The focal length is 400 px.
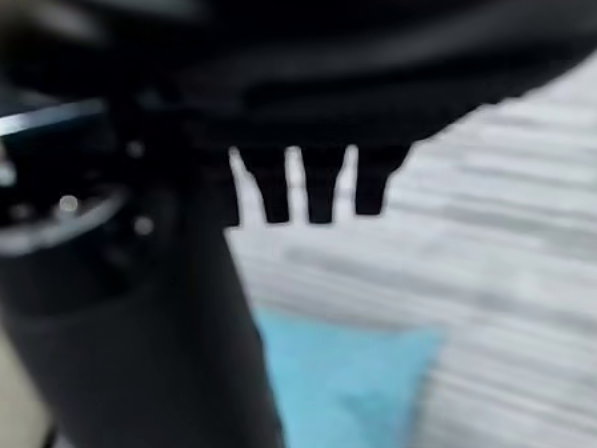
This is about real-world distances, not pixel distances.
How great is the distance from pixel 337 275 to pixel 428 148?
0.764 feet

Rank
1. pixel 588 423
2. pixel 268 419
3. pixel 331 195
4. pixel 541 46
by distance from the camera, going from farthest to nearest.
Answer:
1. pixel 588 423
2. pixel 331 195
3. pixel 268 419
4. pixel 541 46

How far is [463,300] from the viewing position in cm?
51.7

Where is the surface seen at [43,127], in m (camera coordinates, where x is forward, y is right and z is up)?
(0.057, -0.035, 0.013)

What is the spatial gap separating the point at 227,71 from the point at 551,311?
0.560 metres

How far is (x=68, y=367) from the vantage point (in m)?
0.064

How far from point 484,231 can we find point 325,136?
21.02 inches

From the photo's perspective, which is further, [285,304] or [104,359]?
[285,304]

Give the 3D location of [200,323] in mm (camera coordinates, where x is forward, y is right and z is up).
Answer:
(69, -16, -17)

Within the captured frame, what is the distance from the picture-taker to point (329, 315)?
1.804ft

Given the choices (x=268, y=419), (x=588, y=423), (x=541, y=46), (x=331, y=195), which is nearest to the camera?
(x=541, y=46)

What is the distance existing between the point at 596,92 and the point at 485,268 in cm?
31.2

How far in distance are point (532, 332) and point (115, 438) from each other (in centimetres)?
53.2

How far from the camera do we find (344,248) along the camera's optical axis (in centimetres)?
57.4

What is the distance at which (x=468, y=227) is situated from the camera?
54.5cm

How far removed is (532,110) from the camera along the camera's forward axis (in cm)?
57.7

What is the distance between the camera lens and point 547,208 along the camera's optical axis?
0.530 m

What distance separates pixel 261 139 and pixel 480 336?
0.516 metres

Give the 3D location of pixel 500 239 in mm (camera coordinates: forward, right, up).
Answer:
(531, 272, -20)

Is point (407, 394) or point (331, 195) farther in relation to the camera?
point (407, 394)

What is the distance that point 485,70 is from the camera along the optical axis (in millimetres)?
51

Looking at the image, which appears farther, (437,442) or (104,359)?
(437,442)

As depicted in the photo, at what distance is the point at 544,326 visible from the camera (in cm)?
48.6
